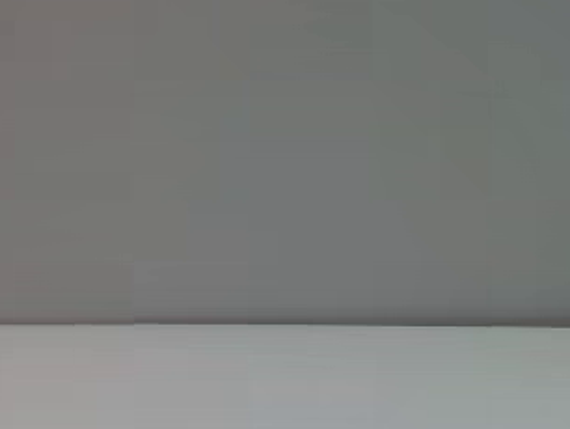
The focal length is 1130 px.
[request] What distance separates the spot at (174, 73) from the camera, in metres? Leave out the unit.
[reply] 0.50
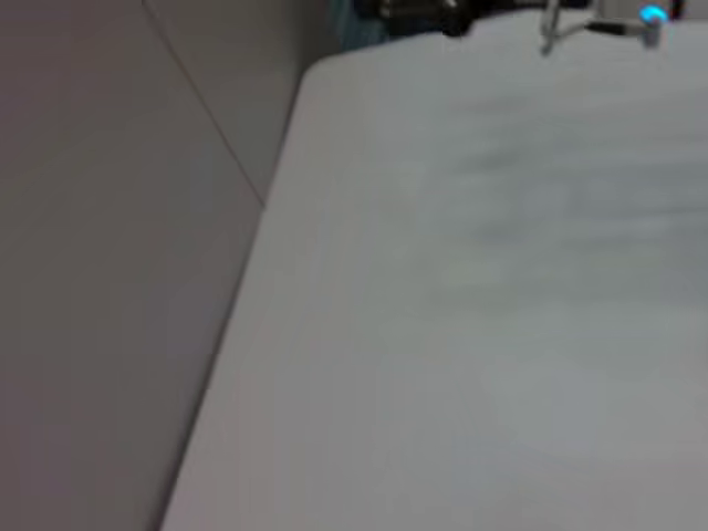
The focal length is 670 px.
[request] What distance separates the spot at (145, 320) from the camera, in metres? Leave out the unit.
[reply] 0.45
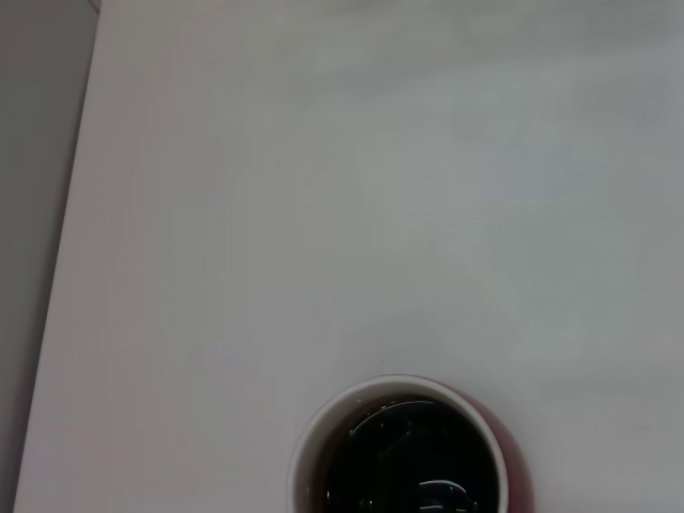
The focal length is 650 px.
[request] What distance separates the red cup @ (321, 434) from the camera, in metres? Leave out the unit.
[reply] 0.27
